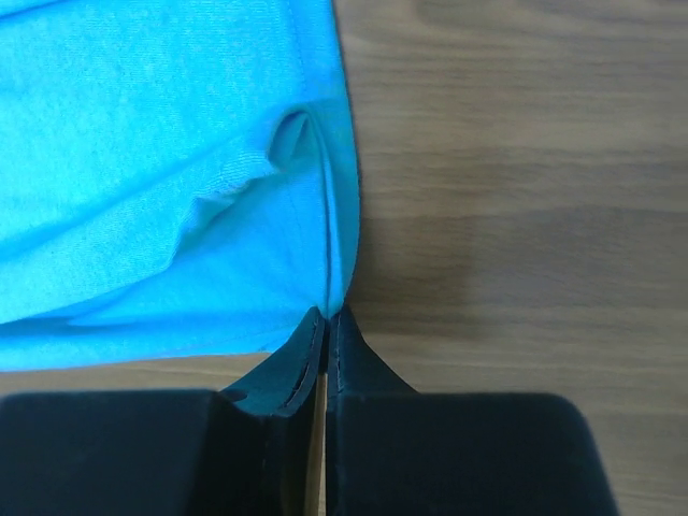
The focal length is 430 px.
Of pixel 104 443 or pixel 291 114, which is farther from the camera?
pixel 291 114

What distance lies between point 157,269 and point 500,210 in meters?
0.117

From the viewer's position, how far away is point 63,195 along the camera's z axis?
148 mm

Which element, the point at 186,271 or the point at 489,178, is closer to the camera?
the point at 489,178

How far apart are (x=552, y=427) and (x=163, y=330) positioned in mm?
155

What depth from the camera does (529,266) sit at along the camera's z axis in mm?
133

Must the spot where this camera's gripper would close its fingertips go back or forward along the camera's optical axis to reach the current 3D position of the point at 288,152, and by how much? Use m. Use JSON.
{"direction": "back", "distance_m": 0.020}

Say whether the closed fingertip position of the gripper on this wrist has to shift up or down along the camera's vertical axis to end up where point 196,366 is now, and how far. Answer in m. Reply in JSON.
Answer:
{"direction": "down", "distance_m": 0.026}

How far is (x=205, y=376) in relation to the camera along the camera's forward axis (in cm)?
18.2

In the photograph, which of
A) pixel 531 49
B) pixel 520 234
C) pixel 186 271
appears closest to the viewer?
pixel 531 49

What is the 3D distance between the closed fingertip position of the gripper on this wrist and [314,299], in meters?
0.009

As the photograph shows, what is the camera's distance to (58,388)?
0.669 ft

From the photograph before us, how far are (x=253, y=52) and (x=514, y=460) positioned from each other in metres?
0.124

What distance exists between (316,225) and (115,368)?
123 millimetres

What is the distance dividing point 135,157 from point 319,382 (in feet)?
0.334

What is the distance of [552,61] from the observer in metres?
0.109

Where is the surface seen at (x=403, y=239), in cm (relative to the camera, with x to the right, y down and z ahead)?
(1.9, -0.7, 13.8)

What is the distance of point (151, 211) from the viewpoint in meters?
0.143

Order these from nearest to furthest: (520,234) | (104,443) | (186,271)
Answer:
1. (104,443)
2. (520,234)
3. (186,271)

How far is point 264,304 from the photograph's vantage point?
0.493 ft

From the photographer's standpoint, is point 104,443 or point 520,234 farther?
point 520,234

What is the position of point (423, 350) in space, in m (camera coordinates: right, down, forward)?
(0.028, 0.033, 0.154)

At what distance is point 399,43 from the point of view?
11.5 cm

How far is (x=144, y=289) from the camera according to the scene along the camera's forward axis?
15.8 centimetres

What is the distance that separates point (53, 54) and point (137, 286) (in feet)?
0.261

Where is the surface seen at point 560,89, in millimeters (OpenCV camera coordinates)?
(57, -45, 112)

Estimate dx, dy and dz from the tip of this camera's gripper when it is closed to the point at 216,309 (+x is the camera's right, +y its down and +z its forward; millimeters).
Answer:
(-42, -2, 6)
